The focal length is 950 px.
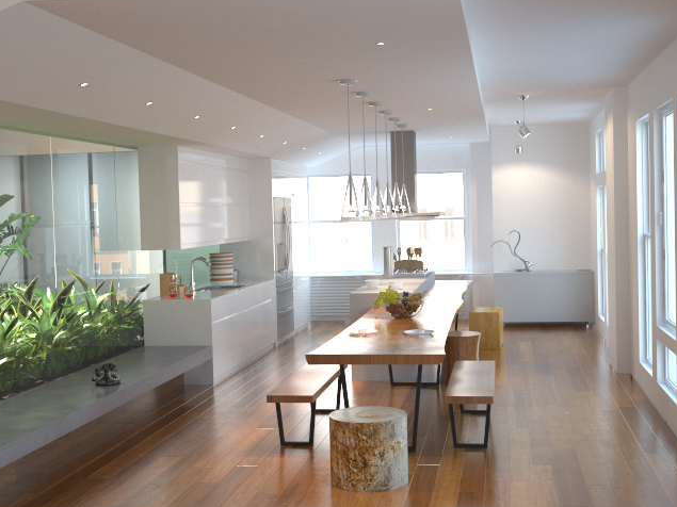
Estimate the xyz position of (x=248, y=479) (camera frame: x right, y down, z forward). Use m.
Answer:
(-0.54, 1.37, 5.74)

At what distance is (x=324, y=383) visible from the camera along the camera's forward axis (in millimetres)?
6741

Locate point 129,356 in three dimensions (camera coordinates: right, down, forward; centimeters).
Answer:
(-185, 91, 843)

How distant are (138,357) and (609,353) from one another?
468cm

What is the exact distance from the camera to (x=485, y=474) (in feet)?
18.7

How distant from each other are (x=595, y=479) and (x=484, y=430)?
4.49 ft

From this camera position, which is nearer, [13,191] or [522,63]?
[13,191]

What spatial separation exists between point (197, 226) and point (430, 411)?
327 centimetres

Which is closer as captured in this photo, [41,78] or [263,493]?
[41,78]

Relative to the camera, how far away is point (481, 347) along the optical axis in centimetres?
1066

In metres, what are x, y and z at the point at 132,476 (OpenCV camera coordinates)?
(-1.27, 1.38, 5.90)

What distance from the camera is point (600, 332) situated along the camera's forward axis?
38.2ft

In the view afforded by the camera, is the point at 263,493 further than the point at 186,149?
No

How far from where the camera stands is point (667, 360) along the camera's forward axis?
7293 millimetres

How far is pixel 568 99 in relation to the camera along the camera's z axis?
32.0 feet

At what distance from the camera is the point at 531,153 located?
42.0 ft

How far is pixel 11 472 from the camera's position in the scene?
19.3ft

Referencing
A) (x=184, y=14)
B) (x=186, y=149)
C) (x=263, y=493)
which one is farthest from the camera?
(x=186, y=149)

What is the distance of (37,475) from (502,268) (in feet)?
26.9

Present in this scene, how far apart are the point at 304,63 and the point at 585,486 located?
301 centimetres

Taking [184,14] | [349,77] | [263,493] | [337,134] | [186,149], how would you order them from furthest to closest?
[337,134] → [186,149] → [349,77] → [263,493] → [184,14]

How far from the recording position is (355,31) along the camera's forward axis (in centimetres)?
480

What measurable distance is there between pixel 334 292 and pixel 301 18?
962 centimetres
